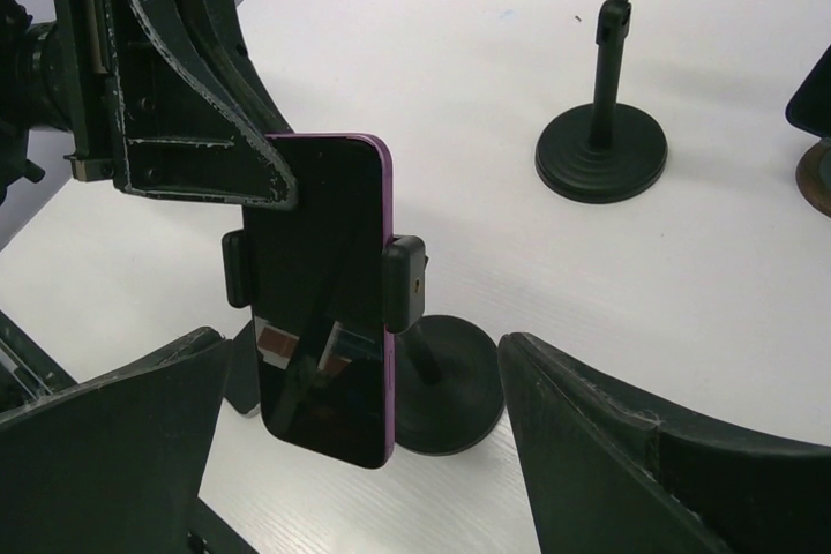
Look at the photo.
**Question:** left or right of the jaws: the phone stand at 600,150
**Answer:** right

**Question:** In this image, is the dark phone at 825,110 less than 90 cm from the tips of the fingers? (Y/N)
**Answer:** Y

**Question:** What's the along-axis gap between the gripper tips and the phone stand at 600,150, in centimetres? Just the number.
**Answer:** 29.3

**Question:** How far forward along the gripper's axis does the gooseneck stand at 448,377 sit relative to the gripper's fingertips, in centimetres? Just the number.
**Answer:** 10.6

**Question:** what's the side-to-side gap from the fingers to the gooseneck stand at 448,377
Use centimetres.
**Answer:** 6.2 right

